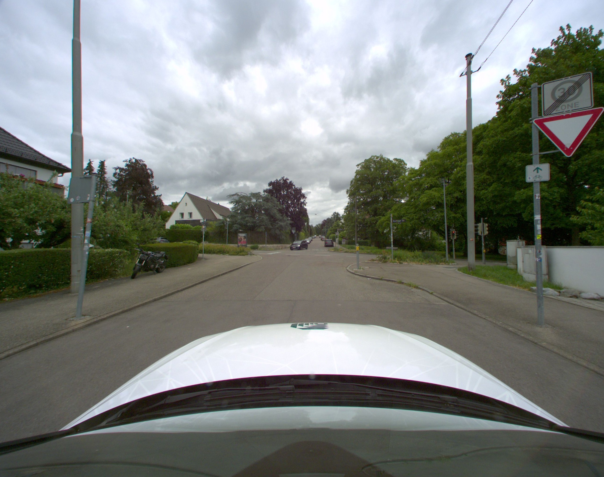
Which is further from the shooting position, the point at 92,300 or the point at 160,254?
the point at 160,254

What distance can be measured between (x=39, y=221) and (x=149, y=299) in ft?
21.7

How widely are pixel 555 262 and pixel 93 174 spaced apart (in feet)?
40.2

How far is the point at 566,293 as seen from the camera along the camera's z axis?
18.4ft

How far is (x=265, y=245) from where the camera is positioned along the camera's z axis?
39.2m

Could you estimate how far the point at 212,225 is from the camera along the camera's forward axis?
123ft

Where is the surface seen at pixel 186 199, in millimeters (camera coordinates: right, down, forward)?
(-25667, -7971, 48351)

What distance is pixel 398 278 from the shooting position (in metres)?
8.01

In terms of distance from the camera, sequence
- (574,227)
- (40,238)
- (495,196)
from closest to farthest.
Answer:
1. (40,238)
2. (574,227)
3. (495,196)

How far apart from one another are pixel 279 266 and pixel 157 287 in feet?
19.3

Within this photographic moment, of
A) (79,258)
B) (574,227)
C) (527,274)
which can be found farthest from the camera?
(574,227)

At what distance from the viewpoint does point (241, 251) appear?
70.3ft

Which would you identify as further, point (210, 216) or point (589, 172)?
point (210, 216)

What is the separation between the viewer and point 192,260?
46.3 feet

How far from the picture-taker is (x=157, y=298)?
6167 mm

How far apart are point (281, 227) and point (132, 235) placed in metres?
29.0

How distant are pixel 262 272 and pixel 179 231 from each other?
33.7 m

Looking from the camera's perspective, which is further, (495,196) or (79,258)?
(495,196)

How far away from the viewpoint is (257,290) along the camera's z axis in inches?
261

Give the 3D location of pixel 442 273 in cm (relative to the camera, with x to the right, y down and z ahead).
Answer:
(567, 148, 939)

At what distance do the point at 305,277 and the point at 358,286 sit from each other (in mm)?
2520

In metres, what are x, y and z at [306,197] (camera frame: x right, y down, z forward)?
(-0.07, -10.24, 59.06)

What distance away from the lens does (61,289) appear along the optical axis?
22.6 feet
